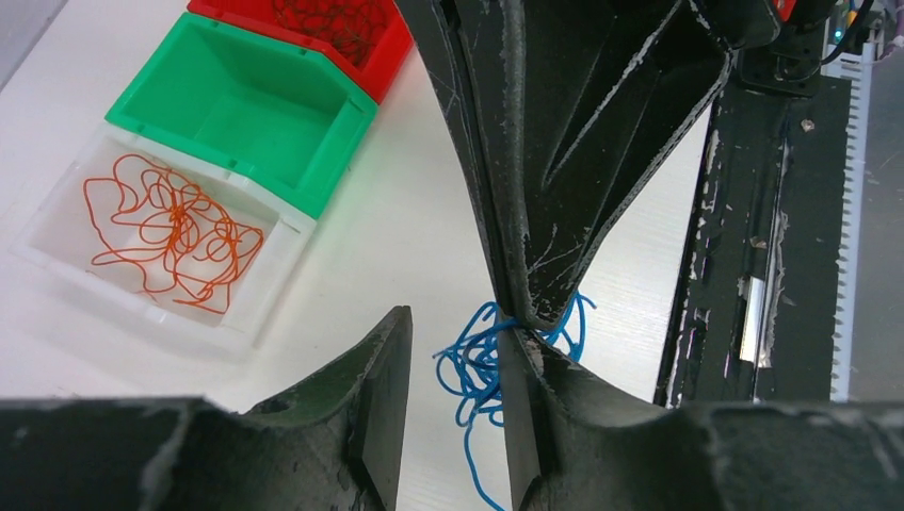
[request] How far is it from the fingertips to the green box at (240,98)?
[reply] Approximately 41.7 centimetres.
